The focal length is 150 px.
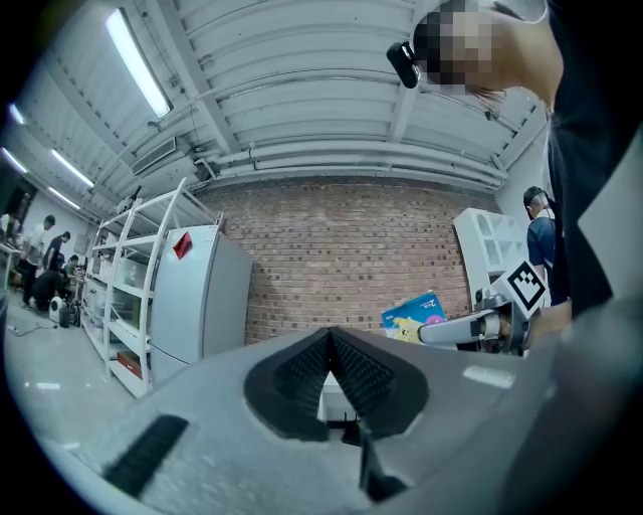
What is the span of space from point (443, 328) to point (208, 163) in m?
2.303

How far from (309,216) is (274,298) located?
0.859 meters

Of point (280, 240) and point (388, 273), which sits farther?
point (280, 240)

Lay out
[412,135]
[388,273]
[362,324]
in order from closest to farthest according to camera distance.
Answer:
[362,324] → [388,273] → [412,135]

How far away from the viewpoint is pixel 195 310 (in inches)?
25.72

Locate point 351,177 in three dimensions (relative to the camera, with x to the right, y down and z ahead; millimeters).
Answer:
(312, -926, 1670)

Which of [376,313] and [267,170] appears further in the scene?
[267,170]

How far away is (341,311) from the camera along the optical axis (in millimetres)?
1205

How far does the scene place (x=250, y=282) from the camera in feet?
4.307

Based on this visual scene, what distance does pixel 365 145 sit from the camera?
1.255 metres

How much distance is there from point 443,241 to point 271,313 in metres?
1.834

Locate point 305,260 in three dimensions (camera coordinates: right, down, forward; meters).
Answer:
(-0.172, 0.044, 1.361)

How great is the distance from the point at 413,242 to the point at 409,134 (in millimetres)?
1353

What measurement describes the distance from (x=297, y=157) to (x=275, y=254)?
105.3 cm

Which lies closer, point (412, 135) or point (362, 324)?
point (362, 324)

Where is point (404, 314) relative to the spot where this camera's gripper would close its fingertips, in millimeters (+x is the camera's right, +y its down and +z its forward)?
(110, 35, 92)

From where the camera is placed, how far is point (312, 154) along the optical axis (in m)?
1.453

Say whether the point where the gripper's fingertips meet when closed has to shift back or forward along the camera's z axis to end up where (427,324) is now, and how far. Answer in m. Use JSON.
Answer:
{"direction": "forward", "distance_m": 0.071}

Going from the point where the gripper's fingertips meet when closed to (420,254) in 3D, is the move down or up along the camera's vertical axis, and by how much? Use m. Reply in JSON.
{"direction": "up", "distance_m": 0.055}

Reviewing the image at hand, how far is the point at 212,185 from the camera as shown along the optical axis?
1.769 meters

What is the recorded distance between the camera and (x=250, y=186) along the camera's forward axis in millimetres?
1704

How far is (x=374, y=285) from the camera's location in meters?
1.260

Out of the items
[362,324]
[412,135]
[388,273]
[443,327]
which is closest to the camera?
[443,327]

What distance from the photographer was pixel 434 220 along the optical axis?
1440 millimetres

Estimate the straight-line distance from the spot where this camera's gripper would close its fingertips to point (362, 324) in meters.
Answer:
1.208

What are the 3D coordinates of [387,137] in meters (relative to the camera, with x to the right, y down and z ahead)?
(0.746, -1.412, 1.462)

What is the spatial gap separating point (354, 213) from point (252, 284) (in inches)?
47.44
